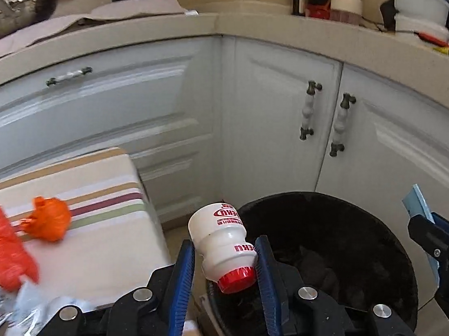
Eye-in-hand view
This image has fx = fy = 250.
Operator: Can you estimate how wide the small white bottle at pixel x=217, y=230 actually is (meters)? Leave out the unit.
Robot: 0.020
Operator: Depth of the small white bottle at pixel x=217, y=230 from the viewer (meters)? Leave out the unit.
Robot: 0.108
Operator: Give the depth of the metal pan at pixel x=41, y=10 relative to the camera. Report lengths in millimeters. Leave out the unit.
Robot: 473
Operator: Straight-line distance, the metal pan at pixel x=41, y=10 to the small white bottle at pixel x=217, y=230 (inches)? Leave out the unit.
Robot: 34.2
